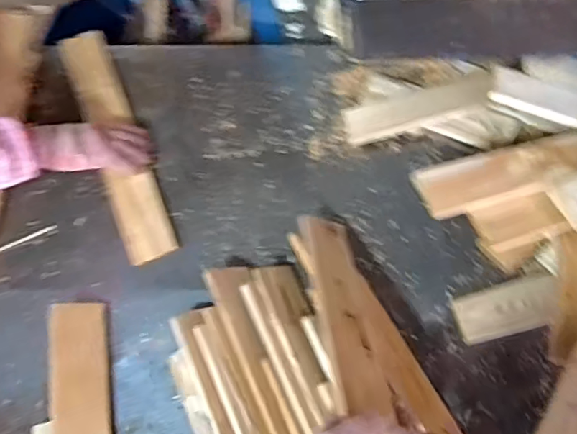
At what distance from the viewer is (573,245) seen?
657mm

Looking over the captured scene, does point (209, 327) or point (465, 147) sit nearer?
point (209, 327)

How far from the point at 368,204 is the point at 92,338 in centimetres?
46.1

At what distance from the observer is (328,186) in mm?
847

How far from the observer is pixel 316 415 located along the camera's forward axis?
65.5 cm

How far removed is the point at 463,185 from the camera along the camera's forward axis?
2.094 feet

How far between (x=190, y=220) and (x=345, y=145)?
28.8cm

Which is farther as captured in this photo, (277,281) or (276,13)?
(276,13)

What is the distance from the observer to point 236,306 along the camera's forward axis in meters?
0.74

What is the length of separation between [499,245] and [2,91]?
0.90 metres

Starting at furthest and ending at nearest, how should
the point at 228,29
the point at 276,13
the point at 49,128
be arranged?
the point at 228,29 > the point at 276,13 > the point at 49,128

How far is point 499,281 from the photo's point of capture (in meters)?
0.73

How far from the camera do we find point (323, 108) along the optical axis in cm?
92.1

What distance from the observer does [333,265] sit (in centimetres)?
69.6

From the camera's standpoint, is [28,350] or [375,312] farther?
[28,350]

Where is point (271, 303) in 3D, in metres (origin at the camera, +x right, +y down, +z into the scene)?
(-0.021, 0.125, 0.736)

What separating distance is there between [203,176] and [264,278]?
24.2 cm

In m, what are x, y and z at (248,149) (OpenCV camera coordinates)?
(-0.064, -0.117, 0.915)

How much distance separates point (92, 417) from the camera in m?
0.74

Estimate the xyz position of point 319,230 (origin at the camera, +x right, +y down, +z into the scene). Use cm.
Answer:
(4.9, 2.1, 75.7)

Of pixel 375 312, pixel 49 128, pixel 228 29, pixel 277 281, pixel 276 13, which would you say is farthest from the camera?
pixel 228 29

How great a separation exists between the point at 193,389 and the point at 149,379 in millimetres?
87

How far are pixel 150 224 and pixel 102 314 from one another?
15.4 cm
